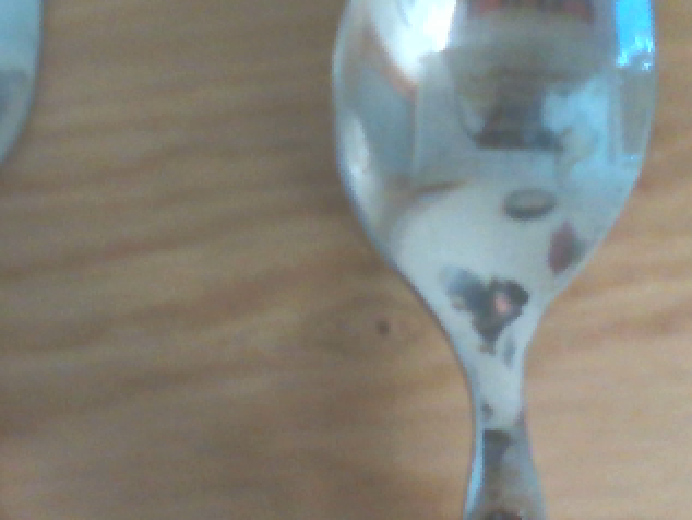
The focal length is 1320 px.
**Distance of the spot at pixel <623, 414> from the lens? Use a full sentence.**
Measured from the camera, the spot at pixel <623, 414> is 15.5cm away.

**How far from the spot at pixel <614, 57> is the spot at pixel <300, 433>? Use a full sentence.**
The spot at pixel <300, 433> and the spot at pixel <614, 57> sit about 5.4cm from each other.

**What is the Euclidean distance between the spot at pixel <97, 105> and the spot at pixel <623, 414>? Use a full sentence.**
Measured in 3D, the distance from the spot at pixel <97, 105> to the spot at pixel <623, 414> is 6.9cm.

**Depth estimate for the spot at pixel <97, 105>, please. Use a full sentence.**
The spot at pixel <97, 105> is at a depth of 14.7cm.

